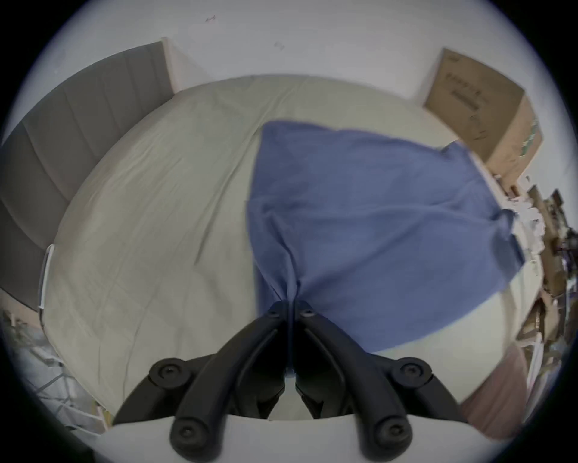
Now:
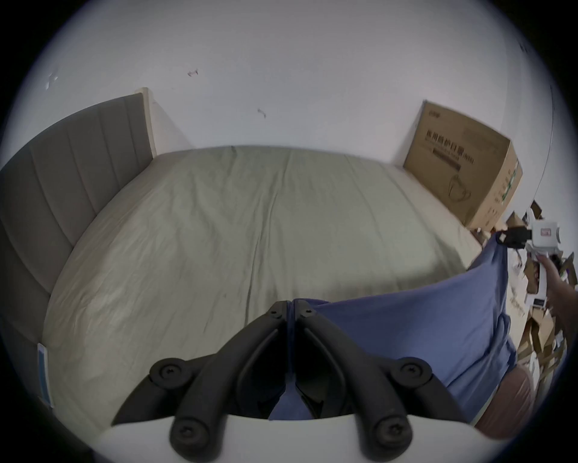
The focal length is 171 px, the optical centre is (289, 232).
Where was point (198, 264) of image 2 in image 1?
[215, 128]
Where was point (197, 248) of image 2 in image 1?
[216, 121]
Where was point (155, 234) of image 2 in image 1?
[179, 123]
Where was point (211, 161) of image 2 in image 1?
[232, 84]
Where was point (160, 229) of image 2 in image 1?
[184, 120]
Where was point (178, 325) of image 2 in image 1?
[187, 161]
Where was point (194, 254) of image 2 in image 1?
[213, 124]
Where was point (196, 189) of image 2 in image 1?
[218, 97]
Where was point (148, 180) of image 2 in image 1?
[172, 103]
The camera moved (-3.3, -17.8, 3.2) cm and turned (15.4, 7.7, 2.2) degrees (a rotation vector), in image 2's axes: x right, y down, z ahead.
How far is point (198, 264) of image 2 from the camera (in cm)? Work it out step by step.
Match in image 1: (215, 128)
Lens distortion: too large to triangulate
Estimated depth: about 27.0 cm
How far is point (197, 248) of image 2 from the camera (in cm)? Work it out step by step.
Match in image 1: (216, 121)
Lens distortion: too large to triangulate
Estimated depth: about 29.4 cm
